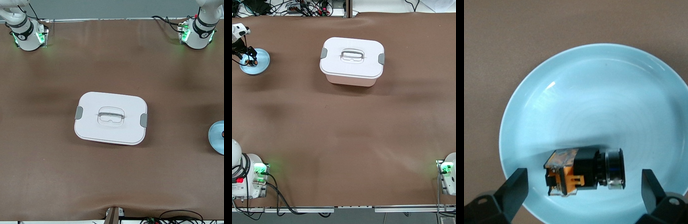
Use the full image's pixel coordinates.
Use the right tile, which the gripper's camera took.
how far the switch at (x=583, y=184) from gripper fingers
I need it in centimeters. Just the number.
0.7
